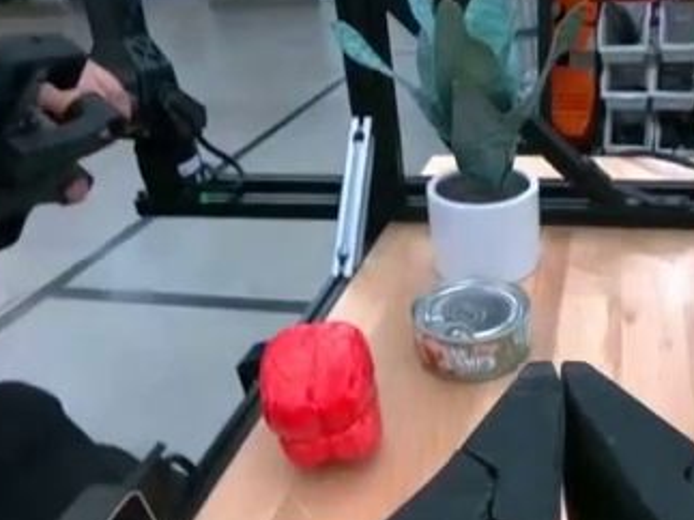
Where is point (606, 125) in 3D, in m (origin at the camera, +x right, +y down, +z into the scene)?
(0.854, -0.446, 2.173)

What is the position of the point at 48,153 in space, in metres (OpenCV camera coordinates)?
(-0.193, -0.070, 0.506)

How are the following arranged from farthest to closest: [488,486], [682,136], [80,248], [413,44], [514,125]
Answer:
1. [80,248]
2. [682,136]
3. [413,44]
4. [514,125]
5. [488,486]

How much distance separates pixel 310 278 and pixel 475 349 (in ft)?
6.48

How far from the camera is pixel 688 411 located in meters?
0.40

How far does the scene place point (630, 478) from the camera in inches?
2.48

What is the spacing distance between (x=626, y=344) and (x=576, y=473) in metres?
0.42

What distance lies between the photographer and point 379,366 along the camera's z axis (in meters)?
0.50

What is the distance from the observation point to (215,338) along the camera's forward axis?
2.15 metres

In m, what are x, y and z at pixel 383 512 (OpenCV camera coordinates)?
(0.021, 0.139, 0.381)

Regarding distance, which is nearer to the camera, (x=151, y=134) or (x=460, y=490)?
(x=460, y=490)

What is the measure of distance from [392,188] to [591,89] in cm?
184.8

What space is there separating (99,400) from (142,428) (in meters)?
0.21

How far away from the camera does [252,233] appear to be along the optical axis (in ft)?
9.20

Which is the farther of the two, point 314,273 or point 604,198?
point 314,273

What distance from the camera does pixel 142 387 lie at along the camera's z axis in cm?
199.1

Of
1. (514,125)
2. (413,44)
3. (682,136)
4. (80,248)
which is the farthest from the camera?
(80,248)

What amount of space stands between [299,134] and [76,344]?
158.2 cm

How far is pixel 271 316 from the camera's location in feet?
7.28

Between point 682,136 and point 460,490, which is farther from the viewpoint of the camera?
point 682,136

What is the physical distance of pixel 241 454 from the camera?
443 millimetres

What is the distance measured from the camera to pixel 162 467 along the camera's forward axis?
0.40 meters

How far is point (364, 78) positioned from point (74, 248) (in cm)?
250.2
